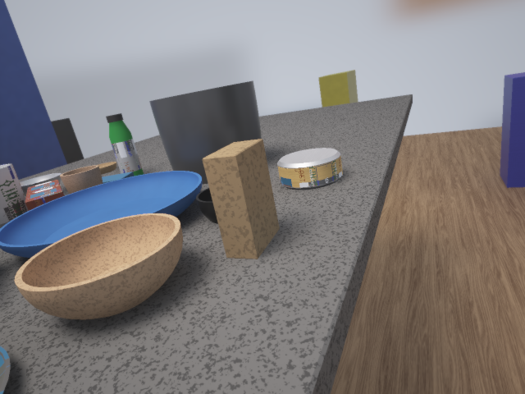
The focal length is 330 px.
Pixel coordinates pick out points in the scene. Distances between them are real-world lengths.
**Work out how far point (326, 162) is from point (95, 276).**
278 mm

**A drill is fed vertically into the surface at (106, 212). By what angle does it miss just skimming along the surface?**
89 deg

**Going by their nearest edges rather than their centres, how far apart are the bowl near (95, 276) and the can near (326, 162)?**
177 mm

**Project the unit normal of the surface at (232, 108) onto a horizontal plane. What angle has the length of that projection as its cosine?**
1 deg

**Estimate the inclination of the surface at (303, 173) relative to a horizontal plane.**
90 deg

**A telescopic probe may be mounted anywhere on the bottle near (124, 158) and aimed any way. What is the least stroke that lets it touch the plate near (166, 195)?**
149 mm

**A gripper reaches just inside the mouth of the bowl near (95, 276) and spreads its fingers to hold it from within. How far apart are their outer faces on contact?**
110 mm

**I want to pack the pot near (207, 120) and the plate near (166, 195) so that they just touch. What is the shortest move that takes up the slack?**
24 mm

